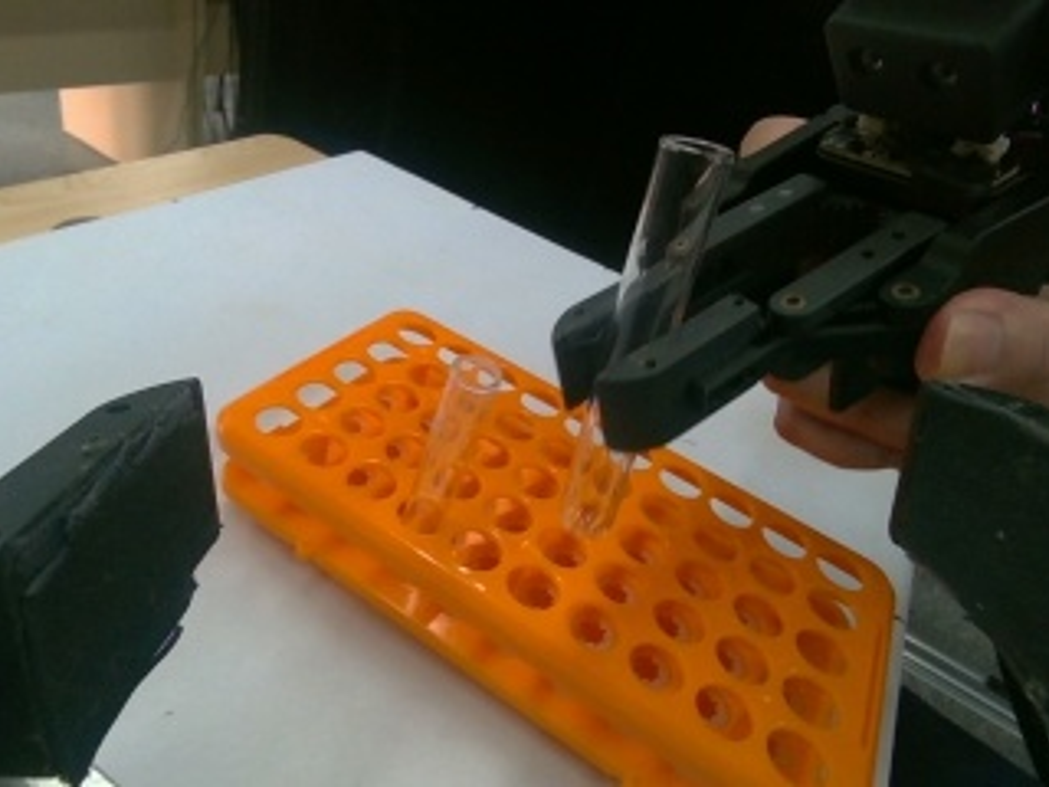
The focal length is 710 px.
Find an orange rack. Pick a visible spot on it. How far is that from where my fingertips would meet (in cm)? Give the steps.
Where the fingertips would meet: pixel (541, 406), depth: about 11.2 cm
Orange rack: pixel (680, 637), depth: about 24.0 cm
Ahead = object depth - fingertip depth = 24.0 - 11.2 = 12.8 cm
Right of the fingertips: about 5.8 cm
Down from the fingertips: about 8.1 cm
Straight-line distance = sqrt(ahead^2 + right^2 + down^2) = sqrt(12.8^2 + 5.8^2 + 8.1^2) = 16.2 cm
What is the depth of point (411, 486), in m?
0.257
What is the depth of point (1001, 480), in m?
0.075
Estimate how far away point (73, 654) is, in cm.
6.6
